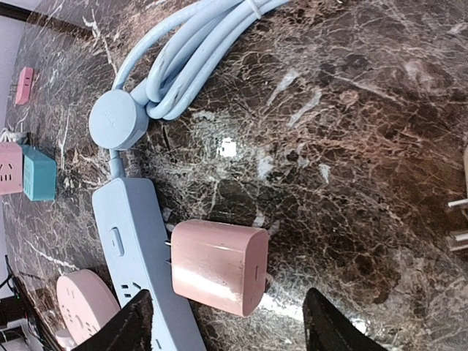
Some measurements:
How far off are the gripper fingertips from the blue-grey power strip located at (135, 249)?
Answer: Roughly 6.7 cm.
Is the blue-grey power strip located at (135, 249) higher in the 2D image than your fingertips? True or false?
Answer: True.
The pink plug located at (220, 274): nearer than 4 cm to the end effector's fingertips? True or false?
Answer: True.
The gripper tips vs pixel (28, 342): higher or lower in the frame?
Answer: Higher.
